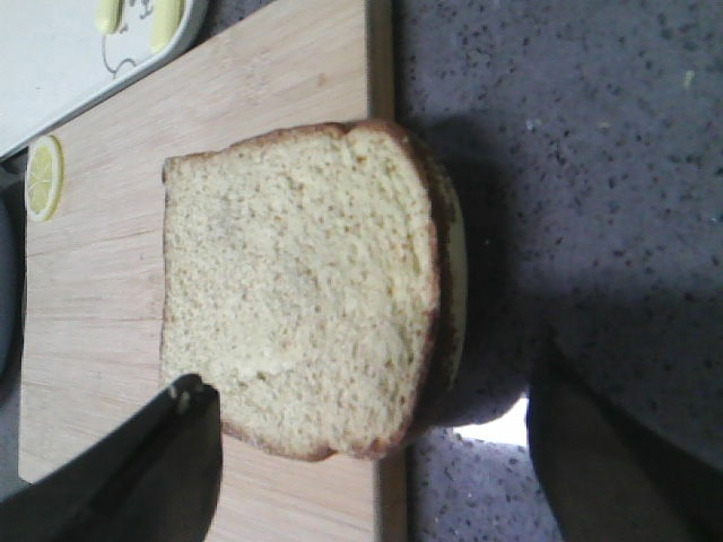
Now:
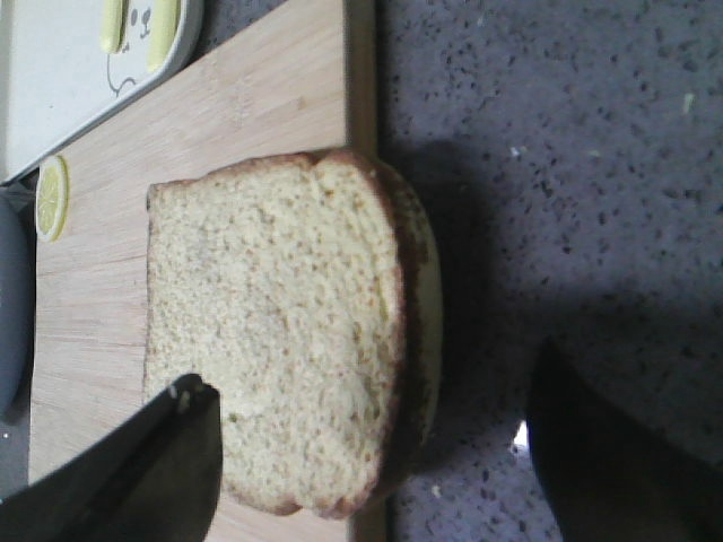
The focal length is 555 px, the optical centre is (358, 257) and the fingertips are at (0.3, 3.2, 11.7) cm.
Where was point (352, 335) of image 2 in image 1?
[386, 289]
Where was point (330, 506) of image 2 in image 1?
[365, 447]
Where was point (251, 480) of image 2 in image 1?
[282, 431]
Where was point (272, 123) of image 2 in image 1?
[291, 99]
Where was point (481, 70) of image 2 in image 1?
[497, 50]
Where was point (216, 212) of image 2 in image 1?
[240, 182]
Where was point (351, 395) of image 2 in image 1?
[386, 344]
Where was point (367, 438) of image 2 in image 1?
[402, 382]
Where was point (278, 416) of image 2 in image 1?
[310, 369]
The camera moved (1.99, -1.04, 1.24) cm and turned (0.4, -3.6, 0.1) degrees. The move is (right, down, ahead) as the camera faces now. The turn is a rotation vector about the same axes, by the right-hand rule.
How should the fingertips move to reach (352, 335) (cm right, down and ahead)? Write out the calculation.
Same point in image 1: (386, 289)
Lens distortion: small
Without the rotation = (386, 289) rotated by (-0.4, 3.6, -0.1) degrees = (421, 293)
Shift in x = 421 - 352 = 69 px
Pixels from centre = 421 - 358 = 63 px
Depth = (focal length * move right - pixels from centre * move ahead) / shift = (555 * 1.99 - 63 * 1.24) / 69 = (1104.45 - 78.12) / 69 = 1026.33 / 69 = 14.9 cm
Right of the camera = (x - centre x) * depth / focal length = (352 - 358) * 14.9 / 555 = -0.2 cm
Down from the camera = (y - centre y) * depth / focal length = (335 - 257) * 14.9 / 555 = 2.1 cm
Offset = (right, down, depth) - fingertips = (-0.2, 2.1, 14.9) - (0.3, 3.2, 11.7) = (-0.5, -1.1, 3.2) cm
Is that point where the fingertips would close? no
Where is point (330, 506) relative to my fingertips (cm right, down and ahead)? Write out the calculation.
Same point in image 1: (365, 447)
Lens distortion: small
Without the rotation = (365, 447) rotated by (-0.4, 3.6, -0.1) degrees = (400, 452)
Shift in x = 400 - 330 = 70 px
Pixels from centre = 400 - 358 = 42 px
Depth = (focal length * move right - pixels from centre * move ahead) / shift = (555 * 1.99 - 42 * 1.24) / 70 = (1104.45 - 52.08) / 70 = 1052.37 / 70 = 15.0 cm
Right of the camera = (x - centre x) * depth / focal length = (330 - 358) * 15.0 / 555 = -0.8 cm
Down from the camera = (y - centre y) * depth / focal length = (506 - 257) * 15.0 / 555 = 6.7 cm
Offset = (right, down, depth) - fingertips = (-0.8, 6.7, 15.0) - (0.3, 3.2, 11.7) = (-1.1, 3.5, 3.3) cm
Is that point where the fingertips would close? no
